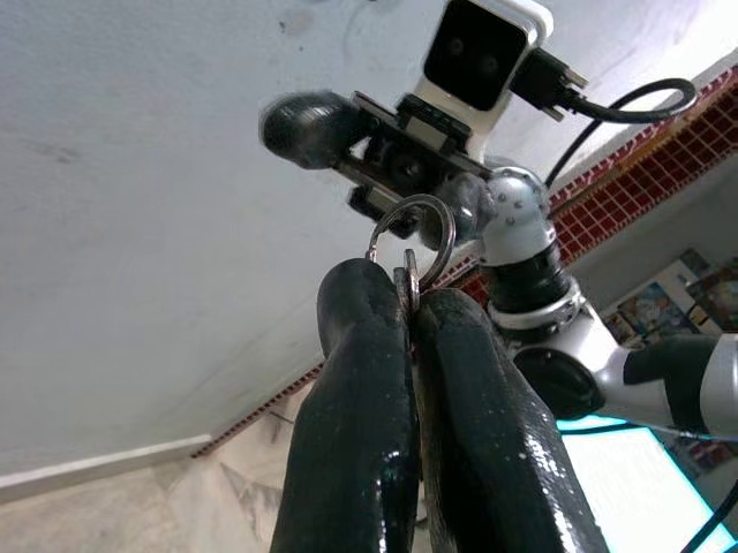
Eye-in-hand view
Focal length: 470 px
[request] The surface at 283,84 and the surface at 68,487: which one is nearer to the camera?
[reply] surface at 283,84
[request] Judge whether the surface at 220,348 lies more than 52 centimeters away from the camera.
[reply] Yes
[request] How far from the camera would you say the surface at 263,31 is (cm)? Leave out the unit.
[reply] 36.3
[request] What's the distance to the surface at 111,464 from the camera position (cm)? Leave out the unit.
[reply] 97.5
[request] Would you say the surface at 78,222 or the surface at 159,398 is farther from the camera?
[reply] surface at 159,398
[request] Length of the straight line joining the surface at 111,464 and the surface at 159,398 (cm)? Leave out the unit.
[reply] 23.6
